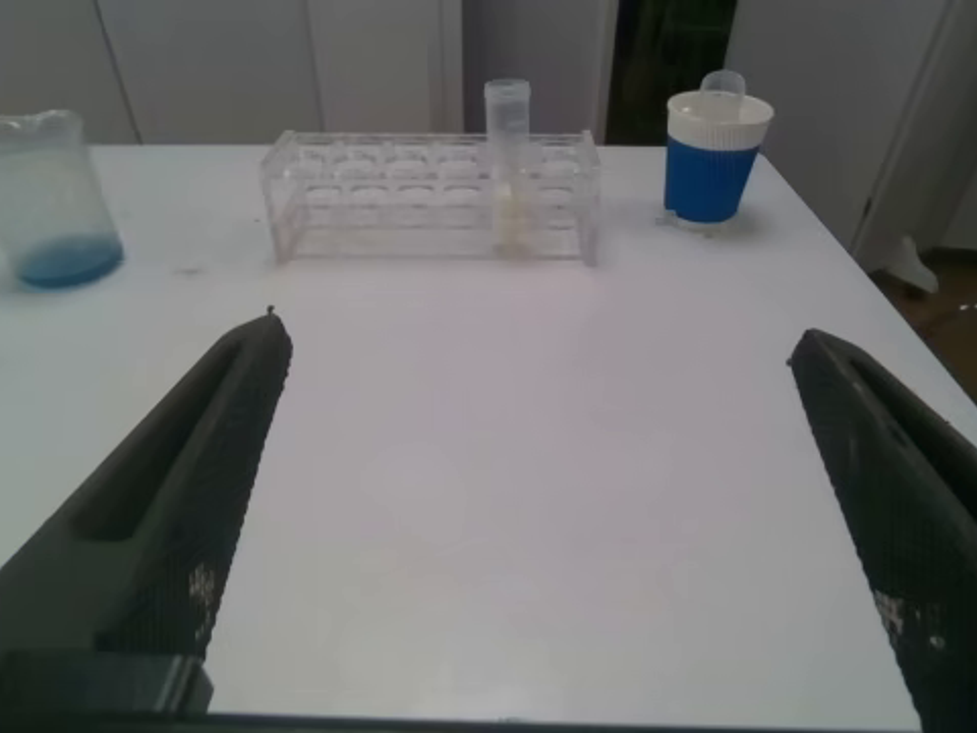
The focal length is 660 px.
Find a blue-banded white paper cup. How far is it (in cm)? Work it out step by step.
Position in the image: (719, 121)
Edge pixels: (715, 223), (721, 91)
Apparent span = sqrt((721 - 715)^2 + (223 - 91)^2) = 132 px
Real span: about 9.8 cm
Distance from the camera = focal length * real span / apparent span = 660 * 9.8 / 132 = 49.0 cm
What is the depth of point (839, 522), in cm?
30.7
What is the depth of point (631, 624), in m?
0.270
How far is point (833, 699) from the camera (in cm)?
24.7
